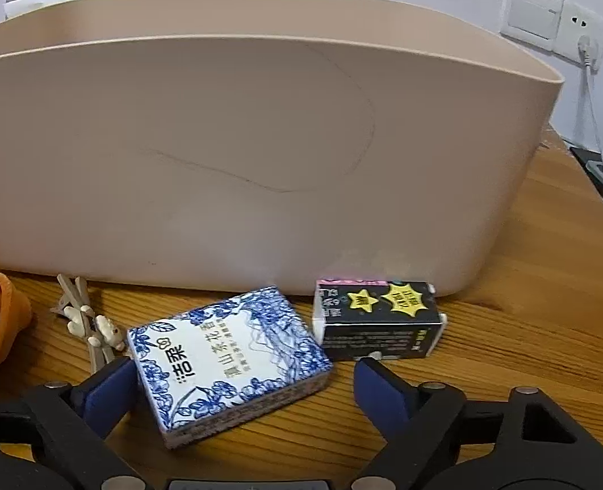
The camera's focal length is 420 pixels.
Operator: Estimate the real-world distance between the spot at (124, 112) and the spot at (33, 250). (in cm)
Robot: Approximately 9.2 centimeters.
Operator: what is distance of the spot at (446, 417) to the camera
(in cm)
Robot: About 8.0 centimeters.
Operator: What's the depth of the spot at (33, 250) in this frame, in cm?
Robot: The spot at (33, 250) sits about 16.6 centimeters away.
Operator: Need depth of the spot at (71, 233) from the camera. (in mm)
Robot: Somewhere near 158 millimeters.
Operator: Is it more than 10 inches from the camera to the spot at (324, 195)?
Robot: No.
